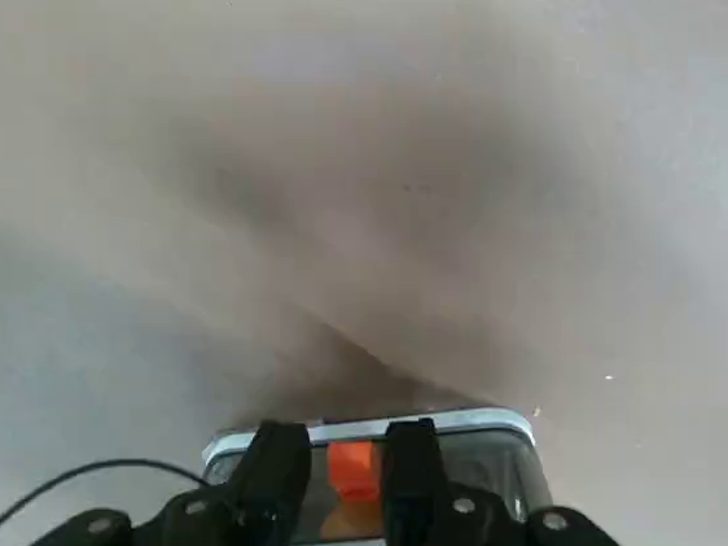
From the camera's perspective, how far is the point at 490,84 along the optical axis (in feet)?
0.423

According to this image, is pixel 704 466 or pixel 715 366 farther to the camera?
pixel 704 466

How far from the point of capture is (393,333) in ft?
0.561

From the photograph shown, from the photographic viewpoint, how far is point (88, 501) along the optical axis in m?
0.225

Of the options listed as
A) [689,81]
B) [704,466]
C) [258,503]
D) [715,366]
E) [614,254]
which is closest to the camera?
[258,503]

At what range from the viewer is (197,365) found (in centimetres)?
18.2

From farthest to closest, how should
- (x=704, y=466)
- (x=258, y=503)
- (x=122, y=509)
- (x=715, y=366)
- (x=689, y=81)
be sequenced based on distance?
1. (x=122, y=509)
2. (x=704, y=466)
3. (x=715, y=366)
4. (x=689, y=81)
5. (x=258, y=503)

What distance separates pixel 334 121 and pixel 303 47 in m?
0.019

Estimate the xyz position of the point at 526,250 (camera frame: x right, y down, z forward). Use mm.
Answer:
(50, -7, 153)

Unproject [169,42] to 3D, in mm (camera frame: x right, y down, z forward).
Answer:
(-49, -58, 128)

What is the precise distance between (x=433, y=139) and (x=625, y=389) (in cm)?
11.8

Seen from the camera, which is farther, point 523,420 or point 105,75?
point 523,420

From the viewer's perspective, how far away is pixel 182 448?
0.205 m

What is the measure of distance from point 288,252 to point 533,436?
12.0 cm

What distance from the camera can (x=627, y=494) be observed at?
0.209 meters

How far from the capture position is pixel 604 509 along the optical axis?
21.4 cm

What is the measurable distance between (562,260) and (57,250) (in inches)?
6.23

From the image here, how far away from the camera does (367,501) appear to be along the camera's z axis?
162 millimetres

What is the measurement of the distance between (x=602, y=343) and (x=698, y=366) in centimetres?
3.8

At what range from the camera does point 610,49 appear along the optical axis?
0.123m

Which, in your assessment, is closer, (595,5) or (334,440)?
(595,5)

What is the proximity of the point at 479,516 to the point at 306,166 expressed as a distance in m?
0.099

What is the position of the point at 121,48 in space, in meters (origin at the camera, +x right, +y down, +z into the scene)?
(-0.061, -0.057, 0.129)
